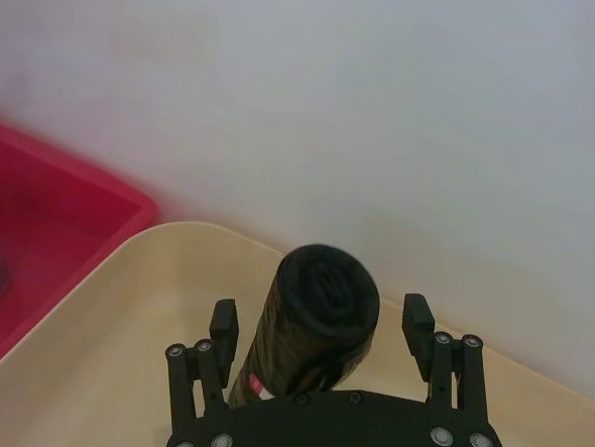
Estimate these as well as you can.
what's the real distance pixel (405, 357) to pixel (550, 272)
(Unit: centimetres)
approximately 11.3 cm

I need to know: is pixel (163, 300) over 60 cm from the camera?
no

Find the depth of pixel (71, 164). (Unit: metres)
approximately 0.278 m

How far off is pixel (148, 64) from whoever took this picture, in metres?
approximately 0.243 m

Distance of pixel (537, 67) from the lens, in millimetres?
approximately 156 mm

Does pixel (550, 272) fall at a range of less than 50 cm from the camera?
yes

